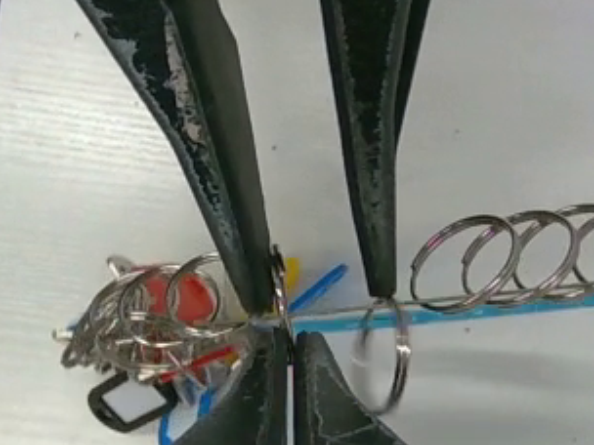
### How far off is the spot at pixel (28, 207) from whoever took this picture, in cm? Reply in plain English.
Estimated at 30.1 centimeters.

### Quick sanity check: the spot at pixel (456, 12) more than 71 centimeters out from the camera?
no

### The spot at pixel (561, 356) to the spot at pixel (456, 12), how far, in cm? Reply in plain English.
I get 14.6 centimeters.

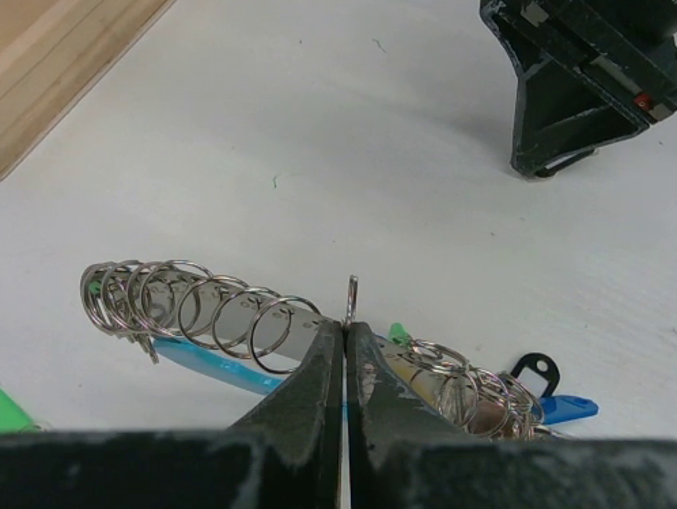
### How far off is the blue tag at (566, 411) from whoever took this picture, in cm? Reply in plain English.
Estimated at 24.8 centimeters.

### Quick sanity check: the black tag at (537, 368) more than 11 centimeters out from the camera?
yes

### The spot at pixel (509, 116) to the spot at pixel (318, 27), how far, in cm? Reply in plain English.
I get 15.8 centimeters.

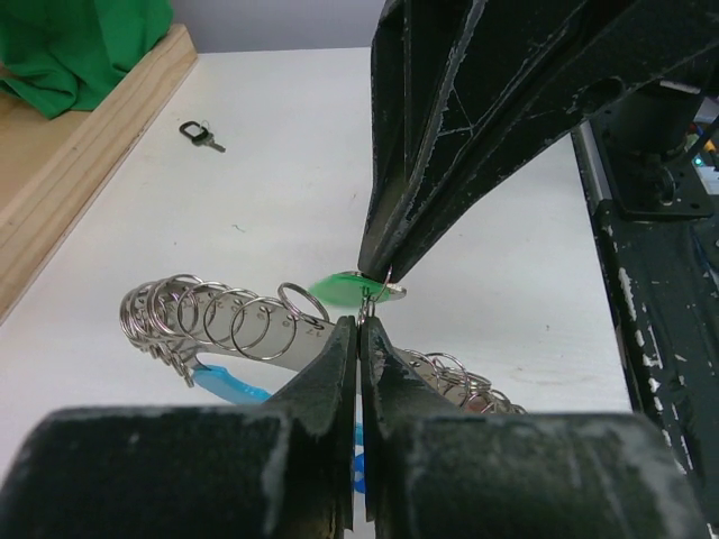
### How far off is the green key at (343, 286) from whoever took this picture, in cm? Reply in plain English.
Estimated at 14.5 centimeters.

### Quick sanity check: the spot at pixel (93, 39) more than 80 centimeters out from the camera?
no

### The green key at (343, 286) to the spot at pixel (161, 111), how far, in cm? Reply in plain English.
I get 52.3 centimeters.

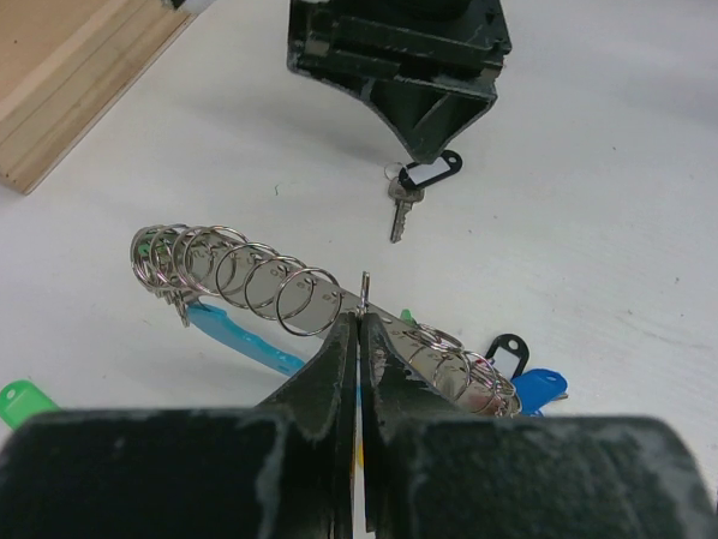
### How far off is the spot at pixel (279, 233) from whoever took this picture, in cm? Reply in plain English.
Estimated at 31.4 centimeters.

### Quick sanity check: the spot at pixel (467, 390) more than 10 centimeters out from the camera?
yes

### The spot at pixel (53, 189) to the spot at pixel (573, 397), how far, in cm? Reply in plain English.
I get 37.6 centimeters.

